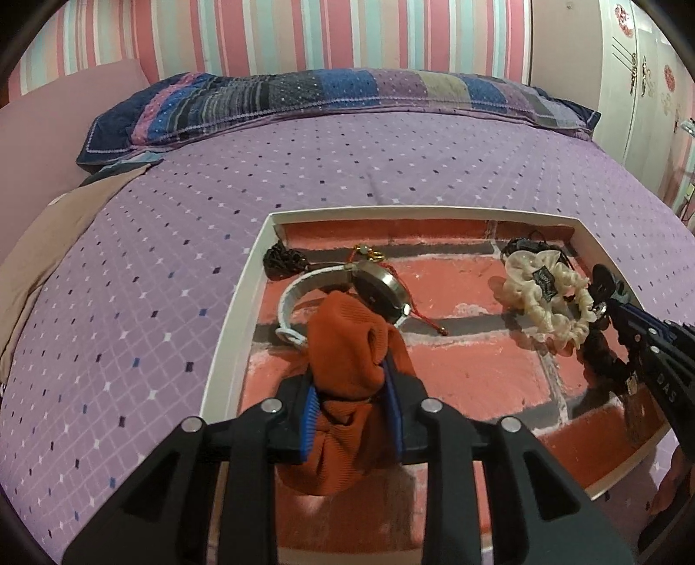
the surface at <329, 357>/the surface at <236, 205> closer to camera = The surface at <329, 357>.
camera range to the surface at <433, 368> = 154 mm.
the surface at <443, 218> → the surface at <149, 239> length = 347 mm.
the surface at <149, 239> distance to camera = 274 mm.
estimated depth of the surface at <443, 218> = 227 mm.
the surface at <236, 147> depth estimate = 502 mm.
